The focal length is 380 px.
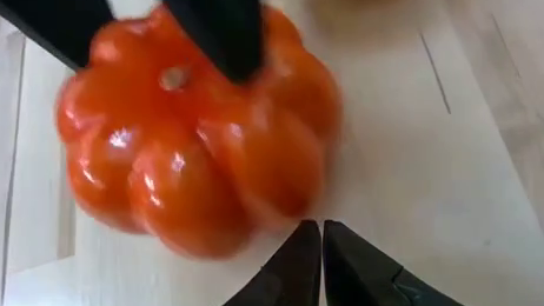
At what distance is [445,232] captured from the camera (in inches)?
4.50

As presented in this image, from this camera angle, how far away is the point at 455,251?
112 mm

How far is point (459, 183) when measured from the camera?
0.118 meters

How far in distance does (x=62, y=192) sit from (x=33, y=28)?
0.087m

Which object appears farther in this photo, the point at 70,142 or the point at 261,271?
the point at 70,142

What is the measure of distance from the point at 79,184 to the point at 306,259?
63 mm

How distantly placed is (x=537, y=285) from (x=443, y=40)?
3.35 inches

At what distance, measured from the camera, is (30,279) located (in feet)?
0.578

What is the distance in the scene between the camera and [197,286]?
0.465ft

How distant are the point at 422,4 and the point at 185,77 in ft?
0.323

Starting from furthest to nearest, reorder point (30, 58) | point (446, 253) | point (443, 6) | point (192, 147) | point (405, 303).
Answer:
point (30, 58) > point (443, 6) > point (446, 253) > point (192, 147) > point (405, 303)

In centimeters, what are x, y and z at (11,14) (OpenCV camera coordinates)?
(-8.3, -4.4, 12.5)

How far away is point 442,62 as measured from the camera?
13.3 cm

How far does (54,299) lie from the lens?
167mm

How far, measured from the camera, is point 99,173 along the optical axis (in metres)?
0.097

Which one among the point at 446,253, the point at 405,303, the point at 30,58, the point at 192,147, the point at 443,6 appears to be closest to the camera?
the point at 405,303

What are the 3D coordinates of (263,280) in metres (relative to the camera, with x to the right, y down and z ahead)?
(-0.002, 0.023, 0.069)

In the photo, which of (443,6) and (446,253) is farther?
(443,6)

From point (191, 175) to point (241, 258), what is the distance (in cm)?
6.1

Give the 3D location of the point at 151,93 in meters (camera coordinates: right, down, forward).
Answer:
(-0.030, -0.015, 0.096)

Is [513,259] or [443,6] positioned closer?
[513,259]

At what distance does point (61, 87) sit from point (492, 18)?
8.20 inches

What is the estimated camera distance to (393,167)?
5.01 inches
